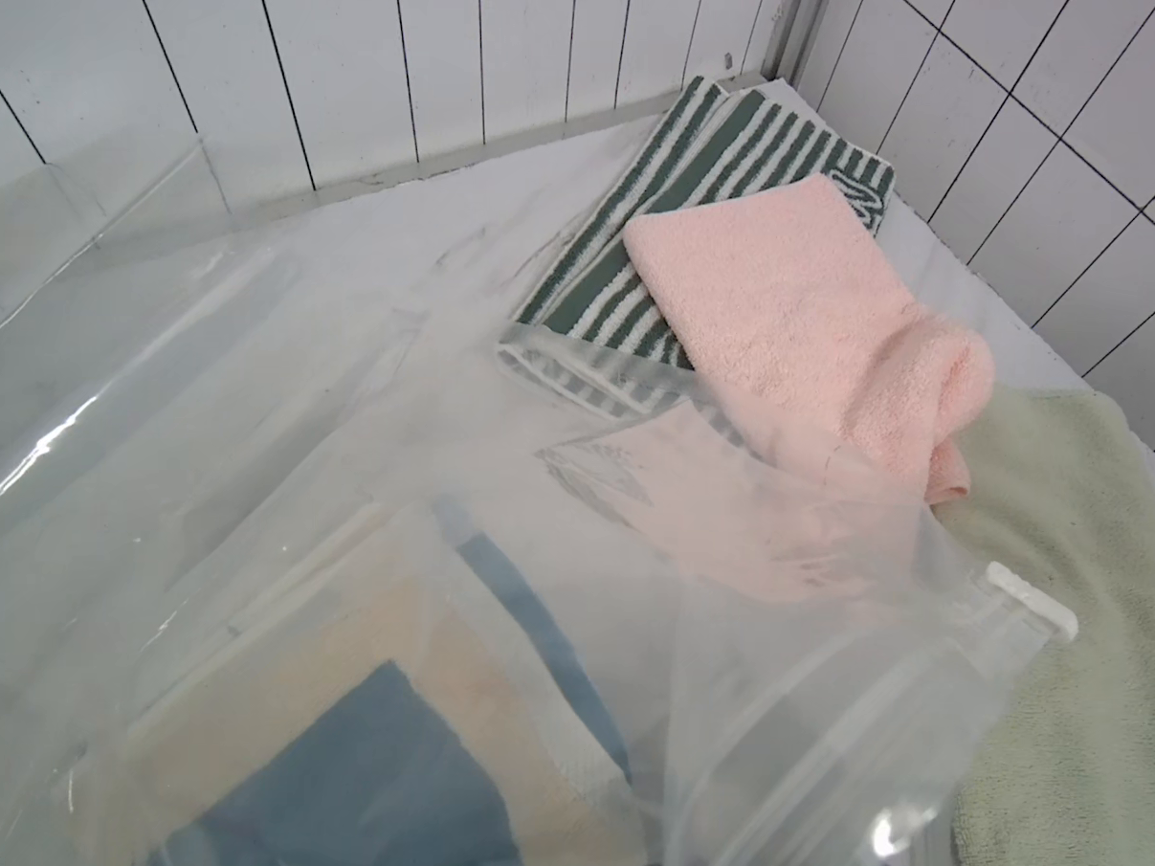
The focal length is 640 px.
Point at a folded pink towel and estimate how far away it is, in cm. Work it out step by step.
Location: (791, 328)
Edges: (698, 207), (967, 488)
Size in the image = √((967 − 698)² + (488 − 207)²) = 389 px
Physical size ≈ 24.8 cm
Depth = focal length × physical size ÷ size in the image = 640 × 24.8 ÷ 389 = 40.8 cm
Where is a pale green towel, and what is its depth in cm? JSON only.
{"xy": [1112, 692], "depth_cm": 37.4}
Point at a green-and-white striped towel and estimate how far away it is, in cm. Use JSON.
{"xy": [595, 276], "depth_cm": 41.9}
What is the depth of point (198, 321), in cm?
36.0
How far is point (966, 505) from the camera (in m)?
0.414
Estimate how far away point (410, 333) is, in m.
0.388
